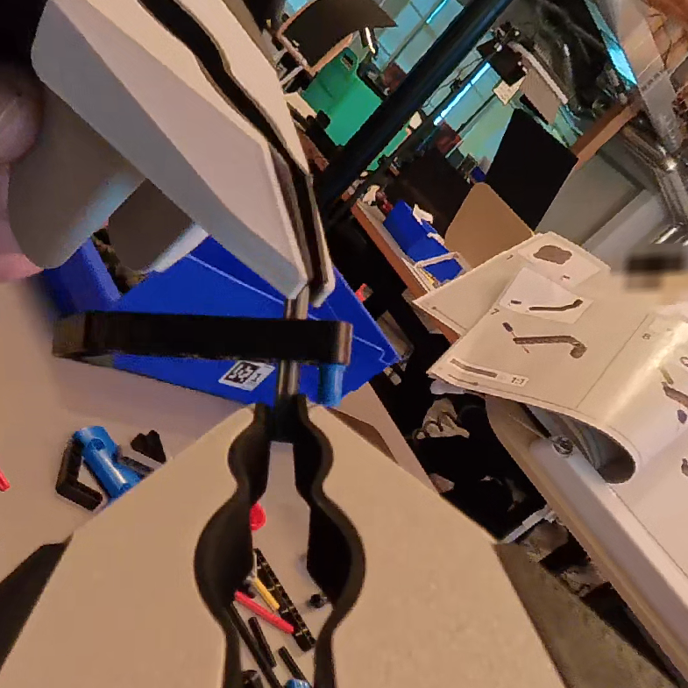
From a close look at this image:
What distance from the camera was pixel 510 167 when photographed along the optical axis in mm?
2323

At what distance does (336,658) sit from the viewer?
0.073 metres

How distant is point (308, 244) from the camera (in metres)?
0.143

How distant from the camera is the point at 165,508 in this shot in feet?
0.314

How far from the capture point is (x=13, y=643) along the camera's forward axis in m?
0.071

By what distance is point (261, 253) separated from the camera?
13.5 centimetres
